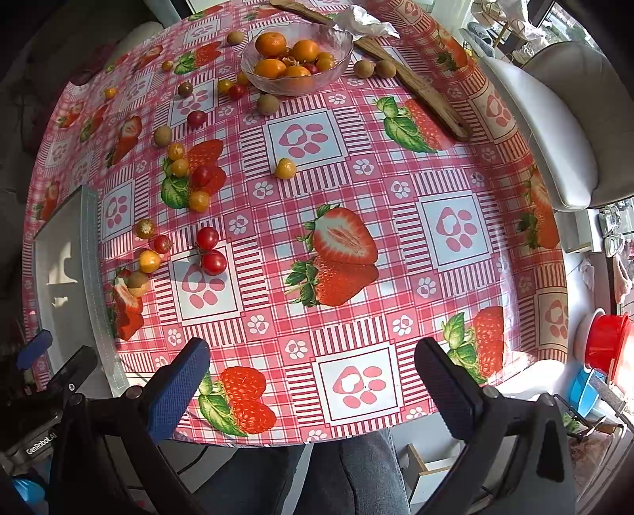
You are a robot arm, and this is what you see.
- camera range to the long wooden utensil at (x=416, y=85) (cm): 21
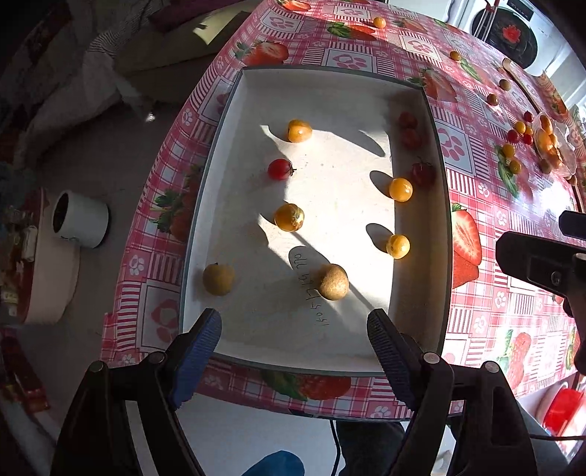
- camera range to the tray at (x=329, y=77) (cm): 21
